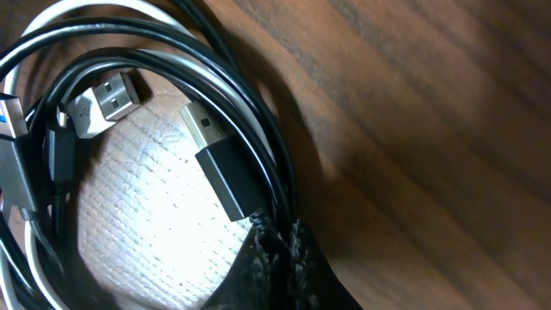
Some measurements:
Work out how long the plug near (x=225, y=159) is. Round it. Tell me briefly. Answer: Along its longest axis, the plug near (x=225, y=159) measures 4cm.
